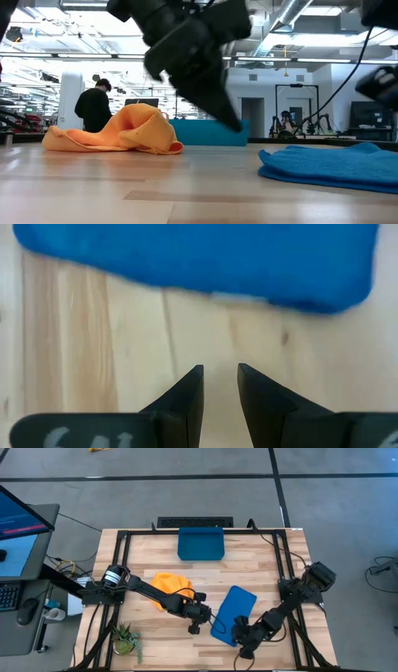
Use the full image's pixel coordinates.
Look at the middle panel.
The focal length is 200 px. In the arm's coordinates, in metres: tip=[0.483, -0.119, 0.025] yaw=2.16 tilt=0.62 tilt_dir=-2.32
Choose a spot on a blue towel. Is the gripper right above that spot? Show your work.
Blue towel: pixel (199, 261)
Spot straight below the gripper: (222, 375)
Gap right in the image: about -0.013 m
Gap up in the image: about 0.082 m
Image right, in the arm's axes = (cos(yaw), sin(yaw)) = (cos(2.16), sin(2.16)) = (-0.556, 0.831)
Image up, in the arm's axes = (-sin(yaw), cos(yaw)) = (-0.831, -0.556)
Move = gap right * image right + gap up * image up = -0.013 * (-0.556, 0.831) + 0.082 * (-0.831, -0.556) = (-0.061, -0.056) m
New position = tip + move = (0.483, -0.119) + (-0.061, -0.056) = (0.422, -0.175) m
Distance to move = sqrt((-0.061)^2 + (-0.056)^2) = 0.083 m
Lined up (within 0.02 m)? 0.083 >= 0.02, so no
